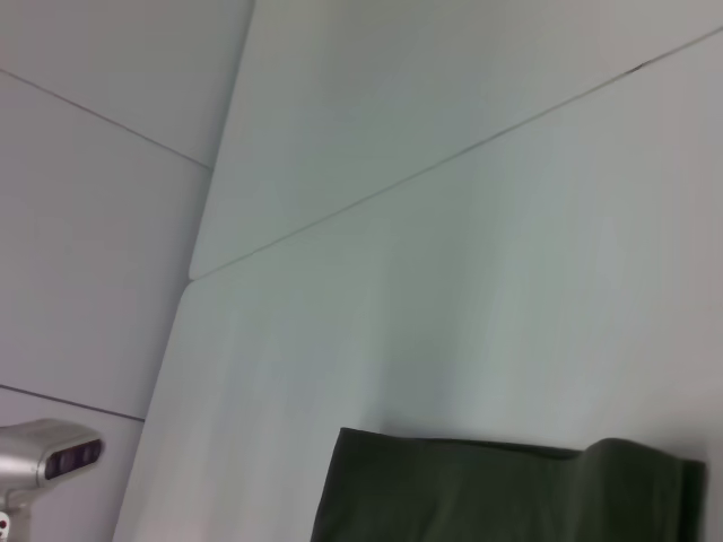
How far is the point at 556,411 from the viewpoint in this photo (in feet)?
1.249

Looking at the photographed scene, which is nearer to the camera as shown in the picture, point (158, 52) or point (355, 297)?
point (355, 297)

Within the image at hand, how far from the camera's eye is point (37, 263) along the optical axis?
0.914 m

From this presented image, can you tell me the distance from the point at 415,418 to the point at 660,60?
0.274 meters

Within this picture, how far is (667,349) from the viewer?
341 mm

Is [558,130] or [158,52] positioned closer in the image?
[558,130]

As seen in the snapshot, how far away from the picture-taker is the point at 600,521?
0.315m

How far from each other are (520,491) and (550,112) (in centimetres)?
25.2

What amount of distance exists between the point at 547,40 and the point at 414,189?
0.154 m

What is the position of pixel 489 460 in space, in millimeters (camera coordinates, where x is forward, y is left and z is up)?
(399, -70, -108)

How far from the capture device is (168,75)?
1.065 m

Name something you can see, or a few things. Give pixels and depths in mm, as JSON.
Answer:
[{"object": "table panels", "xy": [452, 168], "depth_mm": 539}]

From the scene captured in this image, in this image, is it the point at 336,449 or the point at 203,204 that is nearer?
the point at 336,449

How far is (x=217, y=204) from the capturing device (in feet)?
3.202

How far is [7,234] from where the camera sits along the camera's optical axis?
900 millimetres

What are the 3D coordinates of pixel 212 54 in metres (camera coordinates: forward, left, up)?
(1.112, 0.251, 0.354)

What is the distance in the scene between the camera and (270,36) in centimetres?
103.4

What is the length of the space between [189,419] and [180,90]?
1.749ft
